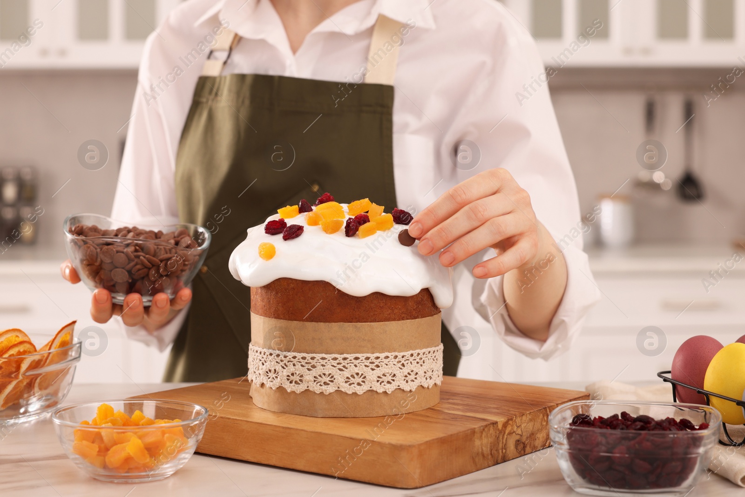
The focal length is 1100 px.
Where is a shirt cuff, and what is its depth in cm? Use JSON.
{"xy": [562, 317], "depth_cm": 101.4}
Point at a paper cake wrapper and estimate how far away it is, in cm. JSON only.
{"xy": [346, 345], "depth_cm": 85.3}
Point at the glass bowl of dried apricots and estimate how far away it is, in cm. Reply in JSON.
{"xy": [130, 437], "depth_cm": 76.5}
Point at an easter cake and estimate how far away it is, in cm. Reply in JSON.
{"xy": [341, 312], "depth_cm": 85.1}
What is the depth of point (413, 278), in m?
0.86
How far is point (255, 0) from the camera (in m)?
1.18
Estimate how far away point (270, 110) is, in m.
1.13
